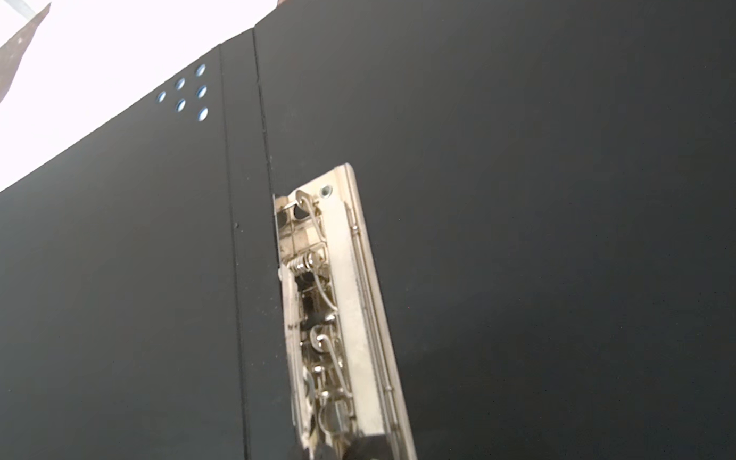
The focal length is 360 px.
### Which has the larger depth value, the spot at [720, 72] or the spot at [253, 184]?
The spot at [253, 184]

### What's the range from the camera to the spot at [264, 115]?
Roughly 161 mm

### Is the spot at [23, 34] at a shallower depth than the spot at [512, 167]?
No

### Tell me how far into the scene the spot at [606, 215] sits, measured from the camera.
Roughly 105 mm

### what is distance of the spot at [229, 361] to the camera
Roughly 124 mm

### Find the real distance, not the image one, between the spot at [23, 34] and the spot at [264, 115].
Roughly 391 mm

